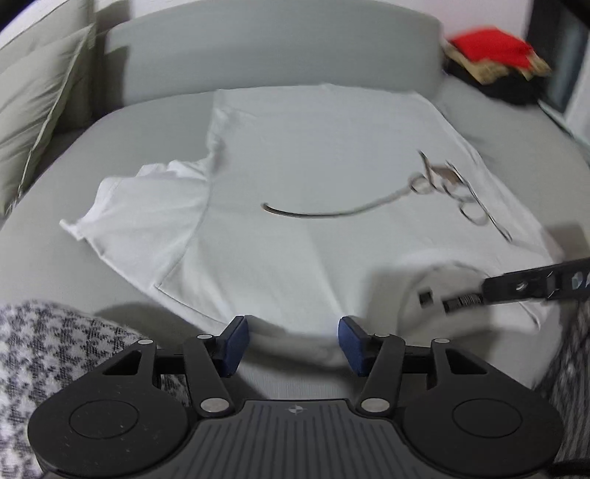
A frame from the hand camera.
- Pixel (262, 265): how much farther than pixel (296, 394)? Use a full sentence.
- The difference in camera distance, pixel (262, 265) minus pixel (296, 394), is 4.2 cm.
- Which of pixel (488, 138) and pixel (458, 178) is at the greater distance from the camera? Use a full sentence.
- Ranking pixel (488, 138) and pixel (458, 178) by depth, the farther comes out as pixel (488, 138).
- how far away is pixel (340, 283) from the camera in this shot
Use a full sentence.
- The distance from the camera to pixel (340, 283) comes out to 17.6 cm.
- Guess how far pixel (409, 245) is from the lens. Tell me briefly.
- The photo places pixel (409, 245) at a depth of 20.2 cm.
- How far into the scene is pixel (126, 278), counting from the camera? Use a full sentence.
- Seen from the camera, pixel (126, 278) lies at a depth of 17.7 cm.
